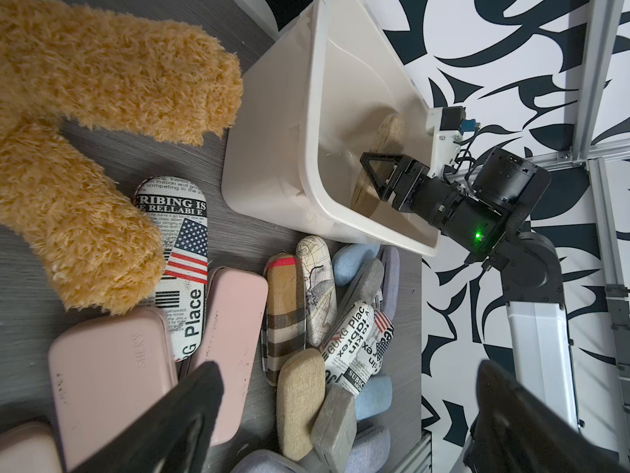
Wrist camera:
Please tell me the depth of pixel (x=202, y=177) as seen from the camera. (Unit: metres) approximately 0.318 metres
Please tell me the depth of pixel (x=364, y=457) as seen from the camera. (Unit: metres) approximately 0.474 metres
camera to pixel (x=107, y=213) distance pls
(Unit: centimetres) approximately 20.0 centimetres
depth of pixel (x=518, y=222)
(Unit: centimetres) approximately 27.3 centimetres
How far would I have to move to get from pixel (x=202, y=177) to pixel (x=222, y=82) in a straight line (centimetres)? approximately 15.9 centimetres
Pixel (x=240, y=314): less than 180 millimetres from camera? nope
